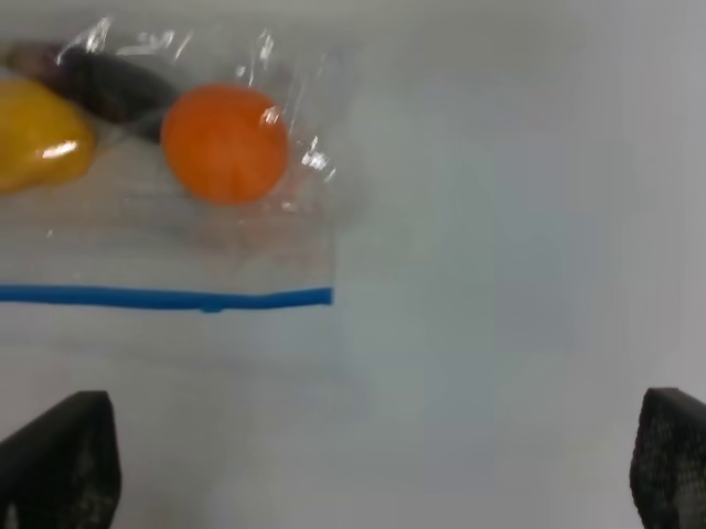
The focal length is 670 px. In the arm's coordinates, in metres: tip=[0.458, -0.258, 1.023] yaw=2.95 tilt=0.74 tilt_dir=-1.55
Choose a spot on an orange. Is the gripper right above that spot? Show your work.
Orange: at (224, 144)
Where the gripper would land: (436, 472)
Gap right in the image: about -0.117 m
Gap up in the image: about 0.188 m
Image right, in the arm's axes = (cos(yaw), sin(yaw)) = (cos(2.95), sin(2.95)) = (-0.982, 0.190)
Image up, in the arm's axes = (-sin(yaw), cos(yaw)) = (-0.190, -0.982)
Move = gap right * image right + gap up * image up = -0.117 * (-0.982, 0.190) + 0.188 * (-0.190, -0.982) = (0.079, -0.207) m
Target = tip + move = (0.458, -0.258) + (0.079, -0.207) = (0.537, -0.465) m
Length of the move = sqrt(0.079^2 + (-0.207)^2) = 0.222 m
Lined up (within 0.02 m)? 0.222 >= 0.02, so no
